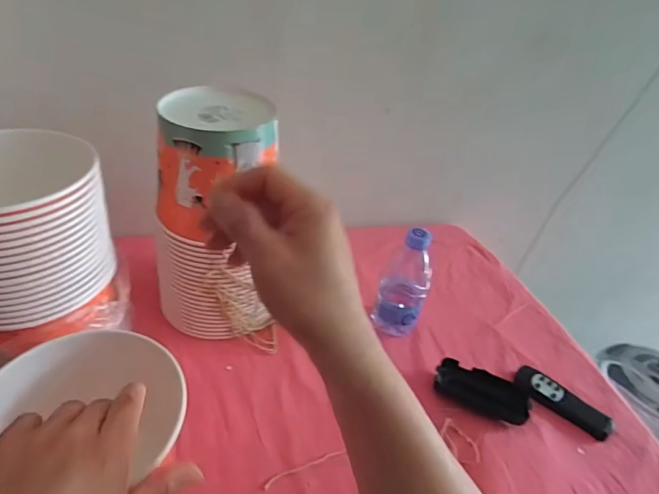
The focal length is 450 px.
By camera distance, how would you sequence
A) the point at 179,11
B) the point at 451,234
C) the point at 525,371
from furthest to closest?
the point at 451,234
the point at 179,11
the point at 525,371

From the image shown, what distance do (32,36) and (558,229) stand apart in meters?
1.30

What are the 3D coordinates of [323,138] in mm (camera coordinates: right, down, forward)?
(-11, -192, 776)

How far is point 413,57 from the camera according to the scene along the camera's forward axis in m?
0.69

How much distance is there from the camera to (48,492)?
26.2 centimetres

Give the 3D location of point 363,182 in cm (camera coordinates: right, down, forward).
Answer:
(5.9, -11.7, 79.2)

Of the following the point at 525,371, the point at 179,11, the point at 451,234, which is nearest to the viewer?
the point at 525,371

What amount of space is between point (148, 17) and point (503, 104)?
646mm

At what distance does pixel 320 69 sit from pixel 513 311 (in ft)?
1.64

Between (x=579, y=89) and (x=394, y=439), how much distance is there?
0.71 meters

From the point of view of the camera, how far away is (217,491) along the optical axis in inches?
17.78

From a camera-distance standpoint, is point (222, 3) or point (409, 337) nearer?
point (409, 337)

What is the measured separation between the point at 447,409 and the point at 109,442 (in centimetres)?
39.2

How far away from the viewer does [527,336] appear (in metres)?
0.67

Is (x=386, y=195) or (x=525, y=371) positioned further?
(x=386, y=195)

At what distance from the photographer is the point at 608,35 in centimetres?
70.8

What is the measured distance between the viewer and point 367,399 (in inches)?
11.53

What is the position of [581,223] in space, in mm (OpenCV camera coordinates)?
(673, -67, 1227)

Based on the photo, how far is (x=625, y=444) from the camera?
1.825 feet

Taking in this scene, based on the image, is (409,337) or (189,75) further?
(189,75)

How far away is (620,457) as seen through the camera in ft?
1.77

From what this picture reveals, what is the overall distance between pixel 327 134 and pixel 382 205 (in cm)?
15.8

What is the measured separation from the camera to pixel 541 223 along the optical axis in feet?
2.80
